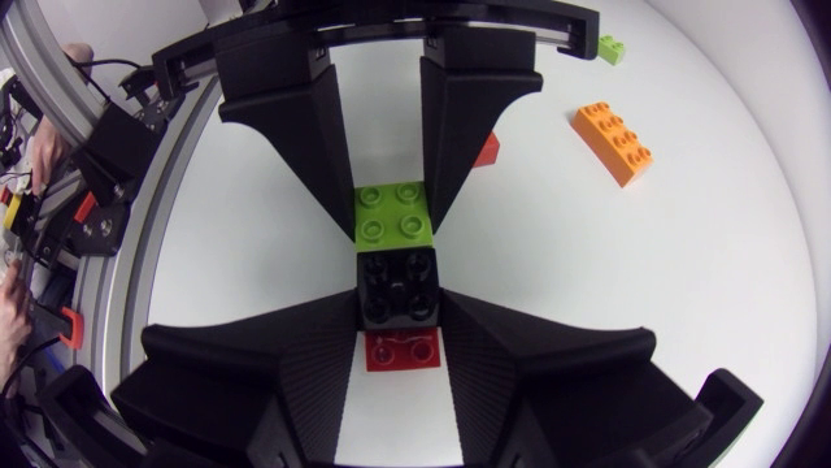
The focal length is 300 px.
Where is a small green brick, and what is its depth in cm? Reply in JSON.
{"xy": [394, 226], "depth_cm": 12.0}
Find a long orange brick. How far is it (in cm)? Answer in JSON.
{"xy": [610, 138], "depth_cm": 16.4}
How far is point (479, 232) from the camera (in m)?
0.160
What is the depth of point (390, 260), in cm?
11.5
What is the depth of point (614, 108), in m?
0.204
